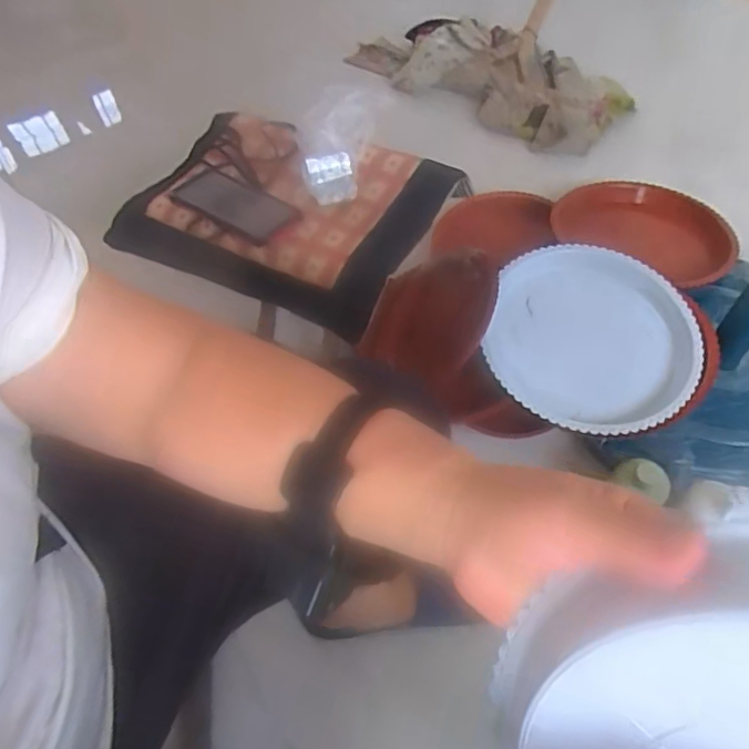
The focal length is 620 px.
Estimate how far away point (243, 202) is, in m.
0.771
